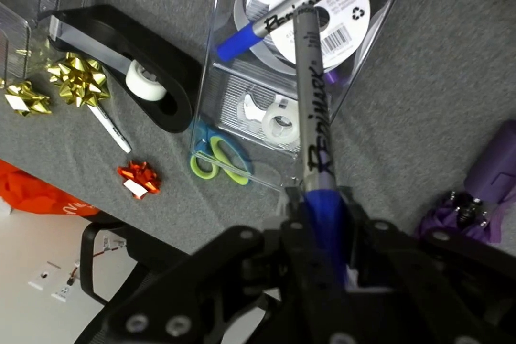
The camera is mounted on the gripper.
**would the spool @ (145,87) be more than 5 cm across**
no

**Could you tell me how long the spool @ (145,87) is in the real world? No need to be exact.**
4 cm

**camera to the marker @ (101,115) distance pls
No need to be exact.**
48 cm

**Please tell me the depth of the spool @ (145,87) as seen from the camera. No need to be exact.**
36 cm

